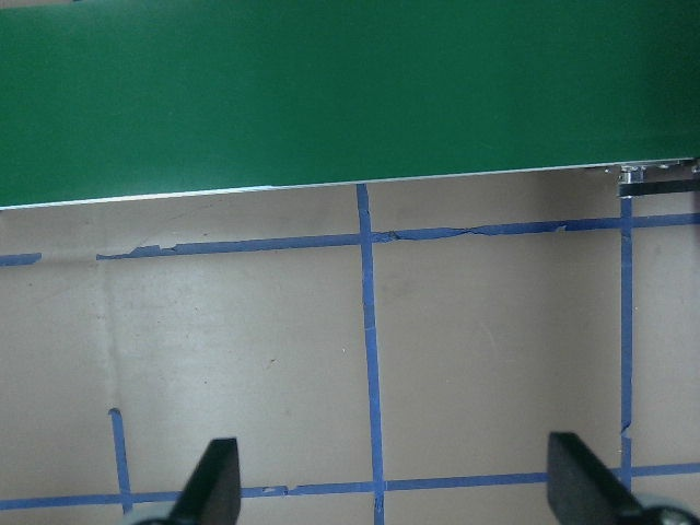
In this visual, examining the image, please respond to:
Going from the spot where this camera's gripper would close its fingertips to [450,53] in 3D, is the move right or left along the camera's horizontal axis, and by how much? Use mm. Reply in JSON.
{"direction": "right", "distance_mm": 59}

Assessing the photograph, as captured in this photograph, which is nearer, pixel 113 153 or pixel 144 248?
pixel 113 153

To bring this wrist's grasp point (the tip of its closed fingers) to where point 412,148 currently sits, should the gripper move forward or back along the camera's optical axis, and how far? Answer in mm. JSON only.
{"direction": "forward", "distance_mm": 224}

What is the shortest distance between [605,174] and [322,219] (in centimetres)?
25.9

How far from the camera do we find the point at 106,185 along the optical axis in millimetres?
388

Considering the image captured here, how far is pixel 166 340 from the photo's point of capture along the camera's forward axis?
0.474 metres

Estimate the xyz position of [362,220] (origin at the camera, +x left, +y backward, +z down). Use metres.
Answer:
(-0.006, -0.462, -0.035)

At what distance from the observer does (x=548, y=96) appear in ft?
1.248

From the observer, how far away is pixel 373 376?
477 mm

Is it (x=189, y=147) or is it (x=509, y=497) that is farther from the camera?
(x=509, y=497)

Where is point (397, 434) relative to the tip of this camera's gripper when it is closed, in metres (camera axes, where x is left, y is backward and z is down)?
(-0.028, -0.323, 0.108)

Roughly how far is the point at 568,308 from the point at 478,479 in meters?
0.185

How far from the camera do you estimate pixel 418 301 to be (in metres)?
0.470

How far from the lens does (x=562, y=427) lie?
48.1 cm

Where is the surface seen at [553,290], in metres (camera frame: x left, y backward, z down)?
(-0.183, -0.468, 0.029)

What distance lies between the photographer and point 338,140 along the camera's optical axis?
0.383 m

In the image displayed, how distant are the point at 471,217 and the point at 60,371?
16.22 inches

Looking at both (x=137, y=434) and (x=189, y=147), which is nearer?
(x=189, y=147)

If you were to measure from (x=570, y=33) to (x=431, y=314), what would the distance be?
0.839ft

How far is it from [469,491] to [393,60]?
39.7 centimetres

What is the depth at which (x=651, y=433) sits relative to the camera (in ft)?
1.578

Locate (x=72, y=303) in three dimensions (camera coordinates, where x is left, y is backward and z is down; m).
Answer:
(0.265, -0.471, 0.041)

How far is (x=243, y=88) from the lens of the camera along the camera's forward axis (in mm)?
380

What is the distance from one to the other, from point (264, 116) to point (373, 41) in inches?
3.90

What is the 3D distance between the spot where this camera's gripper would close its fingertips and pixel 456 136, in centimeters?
27.8
